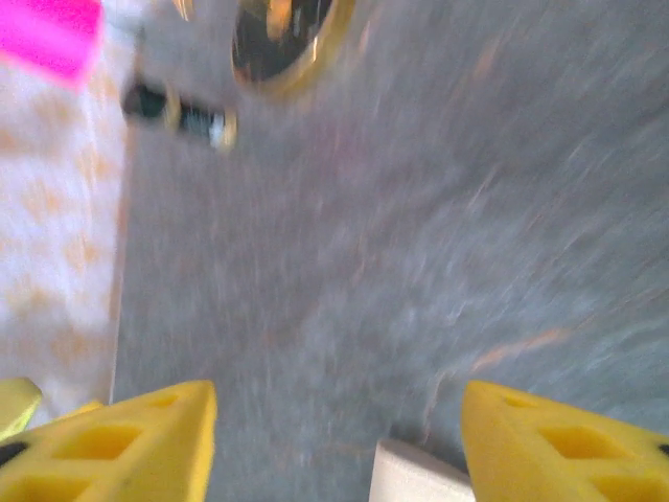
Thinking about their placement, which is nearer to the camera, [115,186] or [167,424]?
[167,424]

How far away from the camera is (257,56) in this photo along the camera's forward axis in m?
0.386

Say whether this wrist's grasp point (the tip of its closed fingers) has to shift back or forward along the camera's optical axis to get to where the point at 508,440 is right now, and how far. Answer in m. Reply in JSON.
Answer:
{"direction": "back", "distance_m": 0.024}

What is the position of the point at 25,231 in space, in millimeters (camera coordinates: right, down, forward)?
(-452, -23, 584)

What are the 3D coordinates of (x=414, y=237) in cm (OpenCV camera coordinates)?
(5.0, -0.6, 27.1)

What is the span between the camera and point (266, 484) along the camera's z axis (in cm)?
33.5

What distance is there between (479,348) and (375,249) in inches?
3.83

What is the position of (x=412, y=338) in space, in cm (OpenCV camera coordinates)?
(4.7, 5.8, 26.2)

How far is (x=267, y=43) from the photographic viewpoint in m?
0.380

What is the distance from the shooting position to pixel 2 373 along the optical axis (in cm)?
55.0

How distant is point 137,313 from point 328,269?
0.346m

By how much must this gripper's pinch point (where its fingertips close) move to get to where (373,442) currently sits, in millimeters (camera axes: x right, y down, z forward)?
(23, 95, 178)

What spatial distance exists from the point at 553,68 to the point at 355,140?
141 mm

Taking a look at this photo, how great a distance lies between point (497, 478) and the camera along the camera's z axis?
7.5 centimetres

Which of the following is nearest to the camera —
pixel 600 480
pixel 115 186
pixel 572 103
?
pixel 600 480

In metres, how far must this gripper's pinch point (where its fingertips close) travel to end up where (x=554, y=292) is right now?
0.162

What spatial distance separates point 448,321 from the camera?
247mm

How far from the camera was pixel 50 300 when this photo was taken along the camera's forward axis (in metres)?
0.599

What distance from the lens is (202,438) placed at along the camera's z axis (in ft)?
0.281

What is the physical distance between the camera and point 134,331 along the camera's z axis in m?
0.538

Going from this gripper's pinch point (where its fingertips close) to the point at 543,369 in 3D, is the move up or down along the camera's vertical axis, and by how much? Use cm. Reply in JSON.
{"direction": "down", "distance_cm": 2.8}

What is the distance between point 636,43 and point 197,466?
10.11 inches

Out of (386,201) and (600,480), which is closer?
(600,480)

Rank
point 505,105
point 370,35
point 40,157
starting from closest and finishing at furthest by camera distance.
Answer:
point 505,105 → point 370,35 → point 40,157

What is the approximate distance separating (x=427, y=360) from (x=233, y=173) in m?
0.281

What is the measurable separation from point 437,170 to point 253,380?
0.239 metres

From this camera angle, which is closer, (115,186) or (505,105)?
(505,105)
